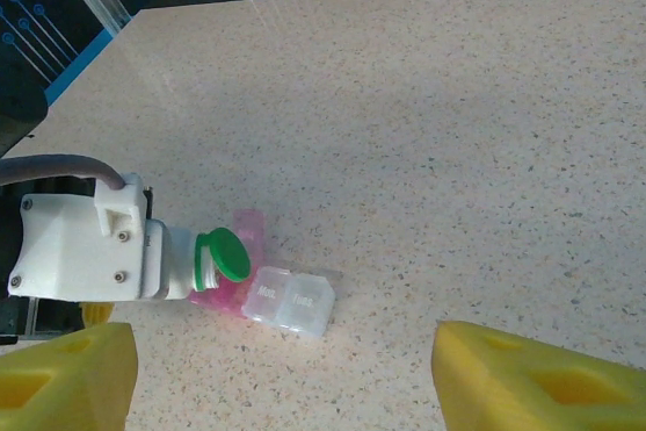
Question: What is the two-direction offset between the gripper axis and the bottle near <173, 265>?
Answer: The gripper should go 6.1 centimetres left and 8.9 centimetres down.

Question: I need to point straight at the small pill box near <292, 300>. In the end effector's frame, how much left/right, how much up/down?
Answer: You'd move 0.9 centimetres right and 14.2 centimetres down.

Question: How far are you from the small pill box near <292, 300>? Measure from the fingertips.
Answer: Close to 22.5 centimetres.

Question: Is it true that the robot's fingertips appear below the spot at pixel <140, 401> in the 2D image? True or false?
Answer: False.

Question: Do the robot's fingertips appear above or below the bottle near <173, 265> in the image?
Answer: The robot's fingertips appear below the bottle near <173, 265> in the image.

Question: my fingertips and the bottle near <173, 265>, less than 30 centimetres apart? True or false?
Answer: true

